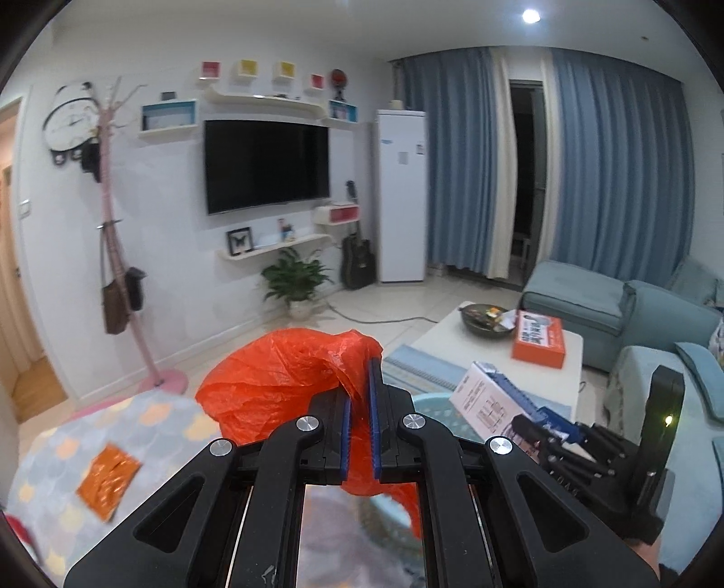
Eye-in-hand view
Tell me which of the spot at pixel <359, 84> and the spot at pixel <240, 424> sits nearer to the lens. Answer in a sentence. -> Between the spot at pixel <359, 84> and the spot at pixel <240, 424>, the one more in the foreground is the spot at pixel <240, 424>.
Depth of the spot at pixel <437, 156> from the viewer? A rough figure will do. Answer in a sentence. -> From the lens, the spot at pixel <437, 156> is about 242cm away.
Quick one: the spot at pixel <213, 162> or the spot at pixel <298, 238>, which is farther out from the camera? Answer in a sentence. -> Comparing the spot at pixel <213, 162> and the spot at pixel <298, 238>, the more distant object is the spot at pixel <298, 238>.
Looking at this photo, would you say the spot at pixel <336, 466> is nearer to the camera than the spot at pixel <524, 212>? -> Yes
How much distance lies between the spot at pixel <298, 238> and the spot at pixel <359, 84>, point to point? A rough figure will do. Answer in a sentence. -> In the real scene, the spot at pixel <298, 238> and the spot at pixel <359, 84> are separated by 167cm, point to point.
